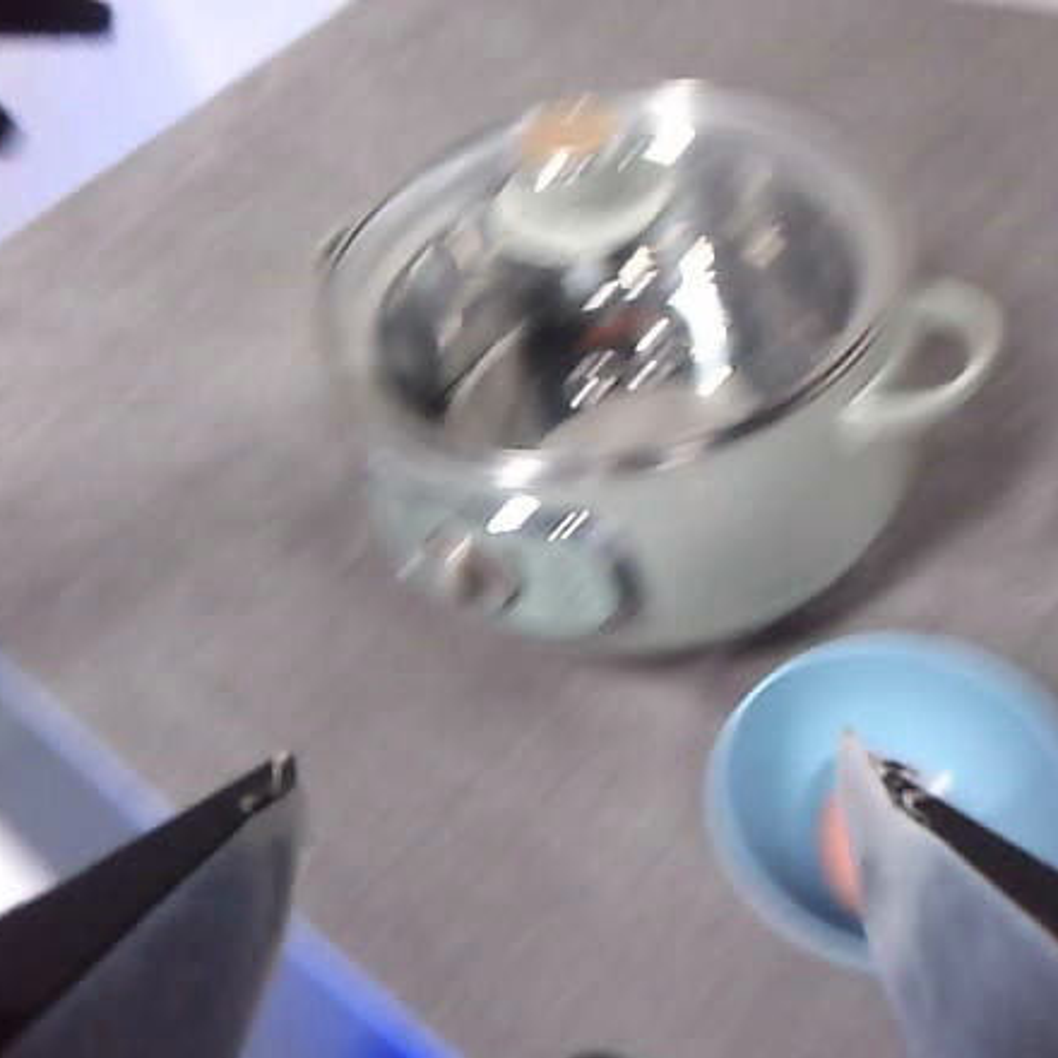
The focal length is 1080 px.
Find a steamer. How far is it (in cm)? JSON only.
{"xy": [611, 527], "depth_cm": 38.4}
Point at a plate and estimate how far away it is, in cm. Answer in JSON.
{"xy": [991, 724], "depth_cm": 39.0}
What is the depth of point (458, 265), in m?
0.49
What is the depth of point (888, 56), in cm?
73.4
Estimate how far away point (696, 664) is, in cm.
47.3
